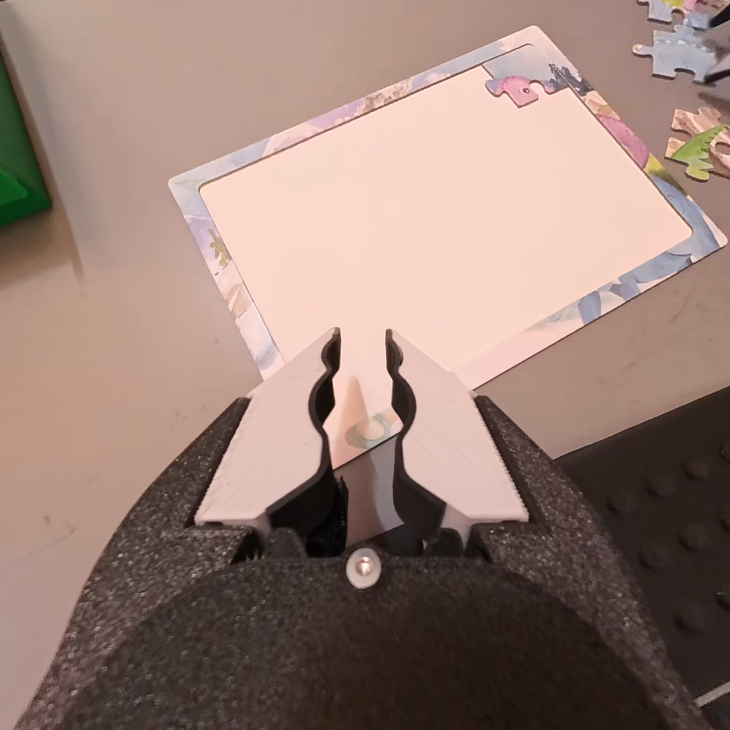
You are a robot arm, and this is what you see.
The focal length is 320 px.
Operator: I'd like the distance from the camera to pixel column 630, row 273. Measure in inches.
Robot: around 7.8 inches
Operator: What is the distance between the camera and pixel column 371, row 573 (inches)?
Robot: around 2.1 inches
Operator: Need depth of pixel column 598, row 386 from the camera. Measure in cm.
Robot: around 18.2 centimetres
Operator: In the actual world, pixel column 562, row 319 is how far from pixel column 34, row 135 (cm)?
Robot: around 37.2 centimetres
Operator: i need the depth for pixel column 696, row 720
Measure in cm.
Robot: around 4.0 centimetres
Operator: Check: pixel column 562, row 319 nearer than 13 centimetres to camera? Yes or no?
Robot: no
